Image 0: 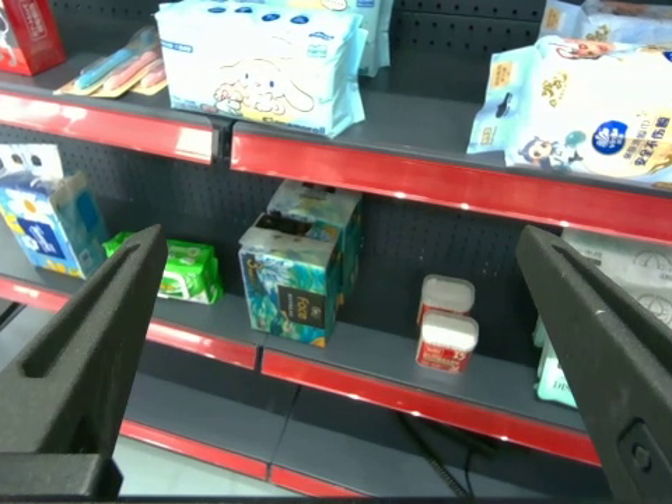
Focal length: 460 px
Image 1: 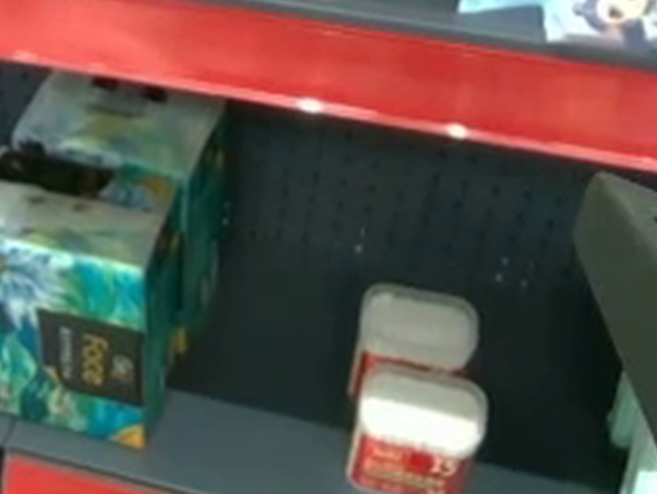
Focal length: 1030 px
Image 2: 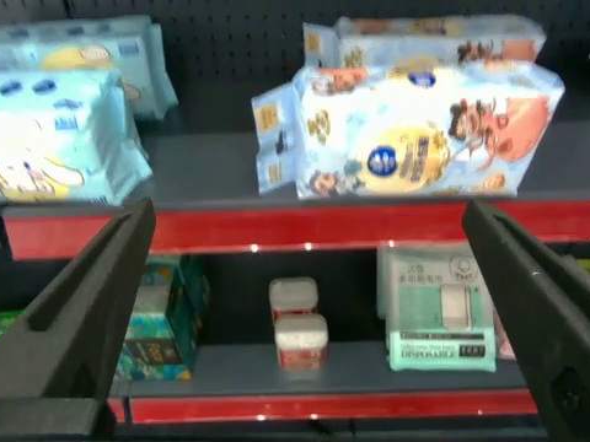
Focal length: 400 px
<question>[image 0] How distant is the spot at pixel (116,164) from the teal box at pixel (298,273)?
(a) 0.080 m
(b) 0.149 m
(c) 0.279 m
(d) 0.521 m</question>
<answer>d</answer>
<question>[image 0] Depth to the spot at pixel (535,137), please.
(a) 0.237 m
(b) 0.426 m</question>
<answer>b</answer>
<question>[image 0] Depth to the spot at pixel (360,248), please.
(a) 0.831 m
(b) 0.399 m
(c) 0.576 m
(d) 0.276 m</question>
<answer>a</answer>
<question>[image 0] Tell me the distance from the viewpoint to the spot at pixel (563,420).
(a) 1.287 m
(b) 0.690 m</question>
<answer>b</answer>
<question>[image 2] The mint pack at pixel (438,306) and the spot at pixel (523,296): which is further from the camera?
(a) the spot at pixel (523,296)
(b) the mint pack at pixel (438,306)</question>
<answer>b</answer>
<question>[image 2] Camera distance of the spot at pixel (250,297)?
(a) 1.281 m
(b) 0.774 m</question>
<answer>b</answer>
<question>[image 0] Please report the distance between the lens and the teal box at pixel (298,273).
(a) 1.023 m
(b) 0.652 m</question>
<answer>b</answer>
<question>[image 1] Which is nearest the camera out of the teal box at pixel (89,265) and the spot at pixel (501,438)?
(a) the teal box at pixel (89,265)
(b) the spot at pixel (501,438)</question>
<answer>a</answer>
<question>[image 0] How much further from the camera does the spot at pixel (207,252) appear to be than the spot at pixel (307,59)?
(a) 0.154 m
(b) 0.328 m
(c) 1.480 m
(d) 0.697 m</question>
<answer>b</answer>
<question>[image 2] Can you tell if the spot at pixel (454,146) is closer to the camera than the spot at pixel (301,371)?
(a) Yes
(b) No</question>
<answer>a</answer>
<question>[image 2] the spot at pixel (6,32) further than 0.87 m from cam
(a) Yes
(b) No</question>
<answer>b</answer>
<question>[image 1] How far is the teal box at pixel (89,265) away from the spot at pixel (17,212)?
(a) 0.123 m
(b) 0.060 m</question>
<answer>b</answer>
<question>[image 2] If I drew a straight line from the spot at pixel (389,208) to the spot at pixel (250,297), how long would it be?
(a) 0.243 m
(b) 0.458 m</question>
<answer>b</answer>
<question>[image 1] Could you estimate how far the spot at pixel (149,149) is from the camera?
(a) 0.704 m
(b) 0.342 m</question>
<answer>a</answer>
